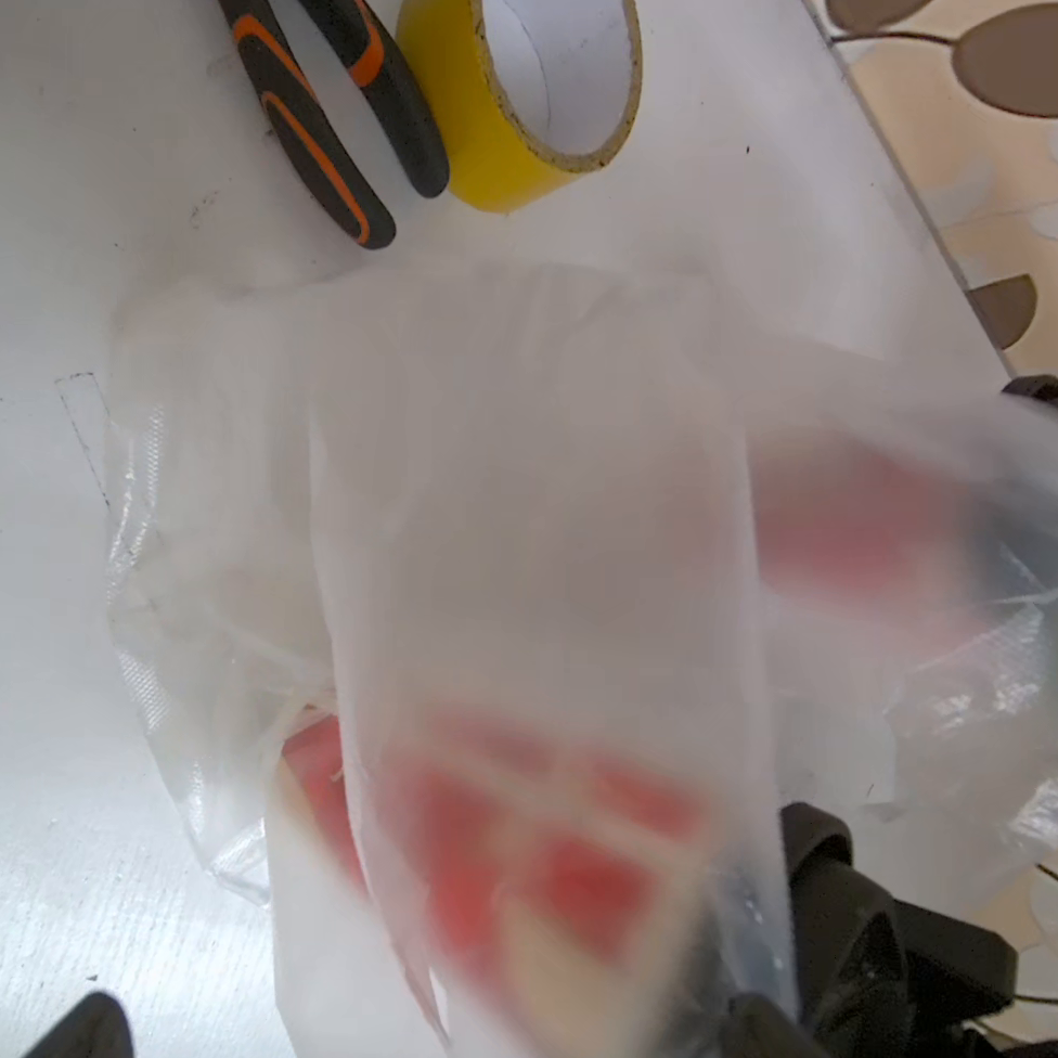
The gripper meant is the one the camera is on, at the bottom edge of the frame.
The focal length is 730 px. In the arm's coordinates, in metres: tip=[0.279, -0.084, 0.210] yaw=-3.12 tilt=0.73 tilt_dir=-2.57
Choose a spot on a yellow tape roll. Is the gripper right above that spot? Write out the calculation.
Yellow tape roll: at (529, 76)
Going straight down, the gripper lands at: (86, 726)
Gap right in the picture ≈ 0.190 m
Gap up in the picture ≈ 0.250 m
Picture right, in the arm's axes = (cos(yaw), sin(yaw)) = (cos(-3.12), sin(-3.12)) = (-1.000, -0.022)
Picture up, in the arm's axes = (-sin(yaw), cos(yaw)) = (0.022, -1.000)
Move = gap right * picture right + gap up * picture up = 0.190 * (-1.000, -0.022) + 0.250 * (0.022, -1.000) = (-0.184, -0.254) m
New position = tip + move = (0.279, -0.084) + (-0.184, -0.254) = (0.095, -0.338) m
Length of the move = sqrt((-0.184)^2 + (-0.254)^2) = 0.314 m
Lined up (within 0.02 m)? 0.314 >= 0.02, so no
